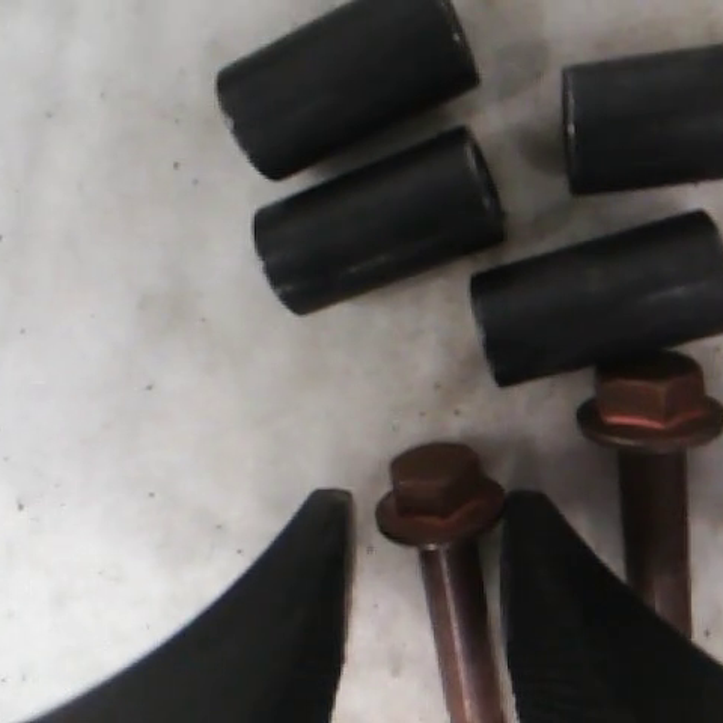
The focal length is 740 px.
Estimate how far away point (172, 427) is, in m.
0.131
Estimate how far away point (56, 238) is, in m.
0.127
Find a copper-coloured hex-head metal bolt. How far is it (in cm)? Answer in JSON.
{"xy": [442, 505], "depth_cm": 11.0}
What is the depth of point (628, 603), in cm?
8.2
